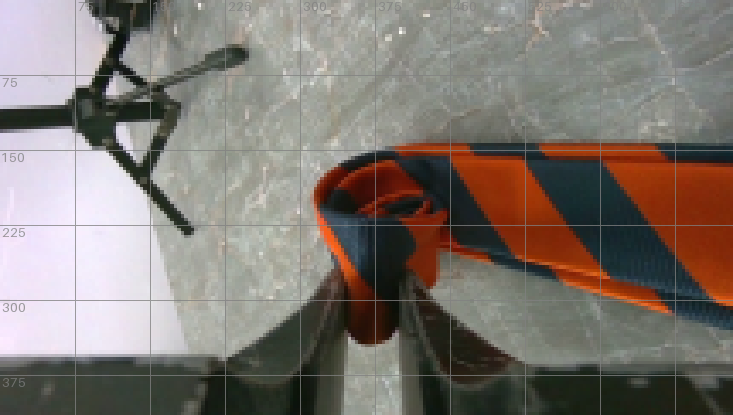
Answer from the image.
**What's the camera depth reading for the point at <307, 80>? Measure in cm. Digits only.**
22.6

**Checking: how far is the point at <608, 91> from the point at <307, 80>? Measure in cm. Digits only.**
14.5

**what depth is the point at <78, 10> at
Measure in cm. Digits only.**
51.7

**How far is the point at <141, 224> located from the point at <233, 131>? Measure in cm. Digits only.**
30.3

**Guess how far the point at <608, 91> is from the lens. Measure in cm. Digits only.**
12.4

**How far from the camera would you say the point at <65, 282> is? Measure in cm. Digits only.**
47.8

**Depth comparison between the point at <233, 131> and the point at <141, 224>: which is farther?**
point at <141, 224>

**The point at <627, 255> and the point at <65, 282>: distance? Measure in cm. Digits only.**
53.9

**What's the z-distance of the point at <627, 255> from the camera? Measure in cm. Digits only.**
11.8

